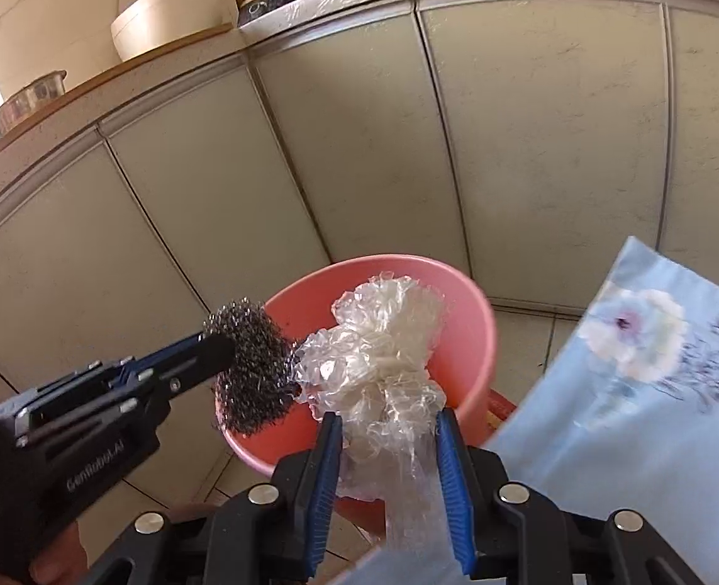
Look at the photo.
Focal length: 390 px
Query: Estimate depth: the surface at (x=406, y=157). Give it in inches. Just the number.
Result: 28.3
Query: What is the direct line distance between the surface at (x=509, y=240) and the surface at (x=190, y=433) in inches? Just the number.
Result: 29.6
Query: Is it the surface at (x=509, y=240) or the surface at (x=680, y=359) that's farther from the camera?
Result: surface at (x=509, y=240)
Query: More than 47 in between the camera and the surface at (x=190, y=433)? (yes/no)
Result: no
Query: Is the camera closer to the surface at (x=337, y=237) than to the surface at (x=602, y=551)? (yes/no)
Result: no
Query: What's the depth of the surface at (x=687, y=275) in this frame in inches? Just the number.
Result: 8.6
